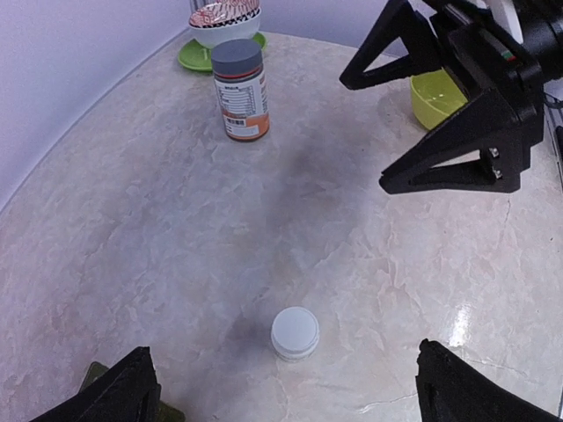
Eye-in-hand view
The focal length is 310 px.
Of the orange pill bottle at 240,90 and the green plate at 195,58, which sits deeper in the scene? green plate
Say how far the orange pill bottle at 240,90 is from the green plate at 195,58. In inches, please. 9.2
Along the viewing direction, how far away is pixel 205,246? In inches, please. 11.1
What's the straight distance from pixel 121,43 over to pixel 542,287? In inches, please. 28.2
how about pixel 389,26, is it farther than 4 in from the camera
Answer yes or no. yes
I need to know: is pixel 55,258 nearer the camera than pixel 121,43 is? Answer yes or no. yes
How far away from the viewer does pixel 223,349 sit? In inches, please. 9.0
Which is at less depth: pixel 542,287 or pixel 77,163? pixel 542,287
